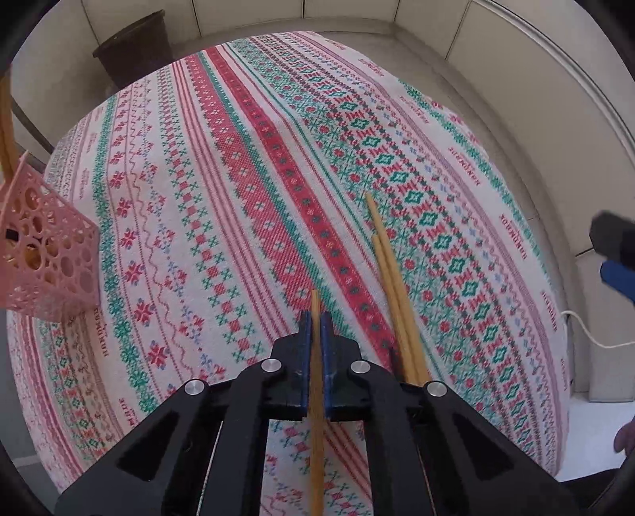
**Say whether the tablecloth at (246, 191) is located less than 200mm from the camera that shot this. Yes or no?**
Yes.

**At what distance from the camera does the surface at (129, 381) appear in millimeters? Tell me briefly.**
Estimated at 110mm.

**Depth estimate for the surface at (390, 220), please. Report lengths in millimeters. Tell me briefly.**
150mm.

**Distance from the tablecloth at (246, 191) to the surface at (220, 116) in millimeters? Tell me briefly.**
That's roughly 80mm.

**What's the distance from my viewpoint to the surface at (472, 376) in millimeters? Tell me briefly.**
Somewhere near 121mm.

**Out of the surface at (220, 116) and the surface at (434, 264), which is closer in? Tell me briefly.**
The surface at (434, 264) is nearer.

